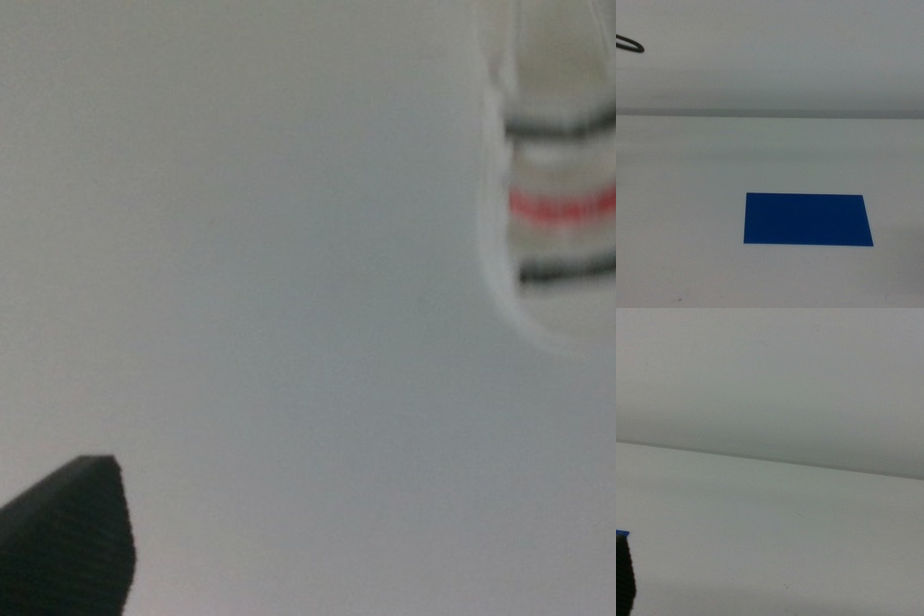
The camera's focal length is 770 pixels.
The horizontal offset in the image from the tool tip to the shoe seen at (574,188) is 5 cm right.
Ignoring sideways offset, the shoe seen at (574,188) is ahead of the fingertips along the gripper's pointing direction by 15 cm.
